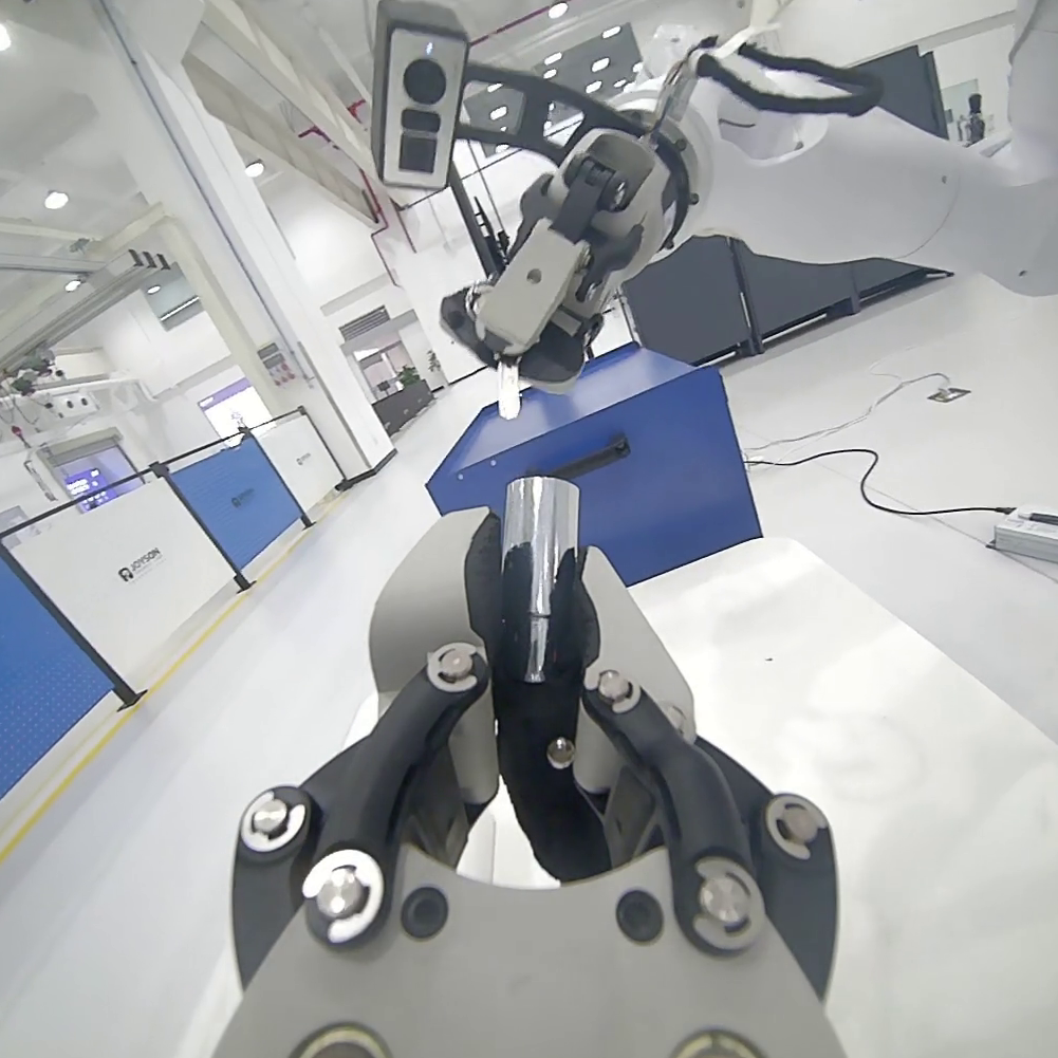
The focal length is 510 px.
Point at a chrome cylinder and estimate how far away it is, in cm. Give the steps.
Position in the image: (543, 508)
Opposite edges: (535, 682), (542, 477)
Span in the image = √((542 − 535)² + (682 − 477)²) = 205 px
Real span ≈ 5.2 cm
Distance = focal length × real span / span in the image = 510 × 5.2 / 205 = 12.9 cm
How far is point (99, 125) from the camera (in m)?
4.020
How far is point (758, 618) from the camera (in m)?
0.508
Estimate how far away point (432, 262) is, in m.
7.059
